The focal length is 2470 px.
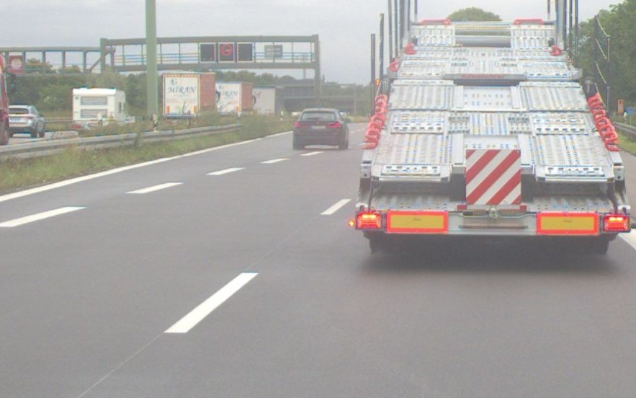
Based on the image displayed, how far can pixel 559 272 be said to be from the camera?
2172 cm

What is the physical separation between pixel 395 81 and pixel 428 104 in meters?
1.60

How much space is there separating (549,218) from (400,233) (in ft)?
4.42

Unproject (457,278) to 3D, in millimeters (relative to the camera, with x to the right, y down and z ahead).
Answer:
(1229, 698, 21727)

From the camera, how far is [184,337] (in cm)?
1627

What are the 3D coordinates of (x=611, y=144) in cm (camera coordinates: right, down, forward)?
(287, -53, 2401)

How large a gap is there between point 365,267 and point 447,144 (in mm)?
1631

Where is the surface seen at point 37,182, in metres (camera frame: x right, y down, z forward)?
(-5.01, -0.29, 44.40)

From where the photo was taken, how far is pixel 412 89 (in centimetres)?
2811

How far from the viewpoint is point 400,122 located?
24.8 m

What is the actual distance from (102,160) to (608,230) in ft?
112

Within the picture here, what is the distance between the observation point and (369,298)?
63.9 ft

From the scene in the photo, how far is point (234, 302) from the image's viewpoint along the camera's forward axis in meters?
19.2

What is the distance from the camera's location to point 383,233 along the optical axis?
71.5ft

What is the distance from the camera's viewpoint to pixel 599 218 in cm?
2171

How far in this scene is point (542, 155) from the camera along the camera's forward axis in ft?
70.9

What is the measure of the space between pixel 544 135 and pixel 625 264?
371cm
